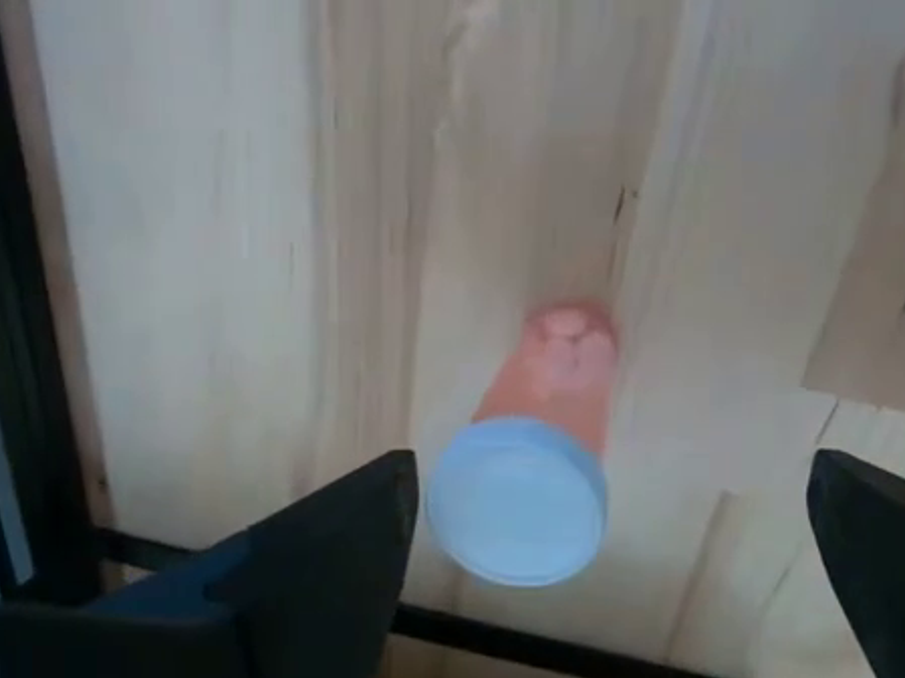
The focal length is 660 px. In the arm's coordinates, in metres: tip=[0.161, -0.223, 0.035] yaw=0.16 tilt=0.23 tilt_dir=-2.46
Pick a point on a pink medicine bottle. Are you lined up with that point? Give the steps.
Pink medicine bottle: at (519, 495)
Where the gripper would land: (606, 476)
Gap right in the picture ≈ -0.011 m
Gap up in the picture ≈ 0.007 m, ignoring height (the point only appears below the landing spot because of the viewpoint)
Picture right, in the arm's axes = (cos(yaw), sin(yaw)) = (cos(0.16), sin(0.16)) = (0.987, 0.159)
Picture up, in the arm's axes = (-sin(yaw), cos(yaw)) = (-0.159, 0.987)
Move = gap right × picture right + gap up × picture up = -0.011 × (0.987, 0.159) + 0.007 × (-0.159, 0.987) = (-0.012, 0.005) m
Goal = tip + move = (0.161, -0.223) + (-0.012, 0.005) = (0.149, -0.218) m
Length of the move = √((-0.012)² + 0.005²) = 0.013 m
Lined up (within 0.02 m)? 0.013 < 0.02, so yes
